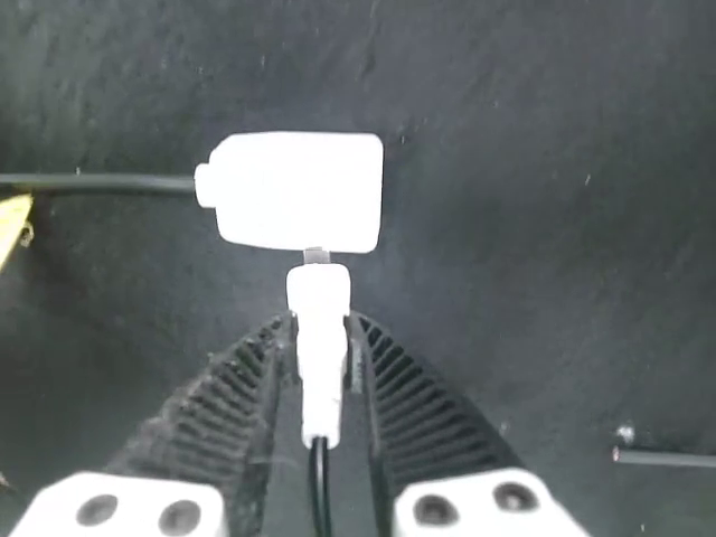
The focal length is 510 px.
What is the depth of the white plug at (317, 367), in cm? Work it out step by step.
True span: about 4.2 cm
Endpoints: (317, 264), (317, 435)
Apparent span = 435 - 264 = 171 px
Distance from the camera = focal length * true span / apparent span = 510 * 4.2 / 171 = 12.5 cm
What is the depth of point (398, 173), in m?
0.16
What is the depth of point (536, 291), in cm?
18.1
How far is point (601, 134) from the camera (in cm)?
15.3
